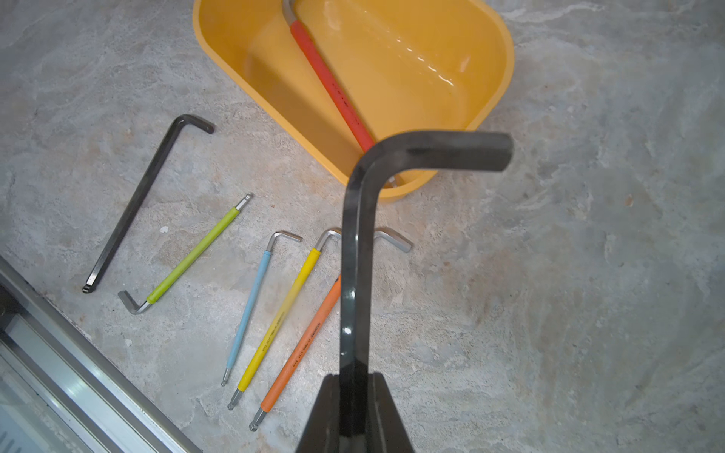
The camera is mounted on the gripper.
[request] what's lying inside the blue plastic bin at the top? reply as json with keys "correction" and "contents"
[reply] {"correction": "the bin is yellow-orange, not blue", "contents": "a red-sleeved hex key"}
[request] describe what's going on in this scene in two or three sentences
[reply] a gripper is holding up a black hex key over a grey, stone-patterned surface. several more hex keys, most with colourful sleeves, are spread out below, and a plastic bin at the top has another one in it. a metal rail or frame edge runs across the bottom left corner.
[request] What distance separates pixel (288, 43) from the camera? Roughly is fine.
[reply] Approximately 11 inches.
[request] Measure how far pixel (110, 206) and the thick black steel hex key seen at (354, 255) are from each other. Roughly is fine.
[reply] Somewhere around 13 inches.
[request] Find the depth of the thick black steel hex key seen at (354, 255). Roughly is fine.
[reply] The depth is 3 inches.
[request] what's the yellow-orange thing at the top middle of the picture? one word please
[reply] bin
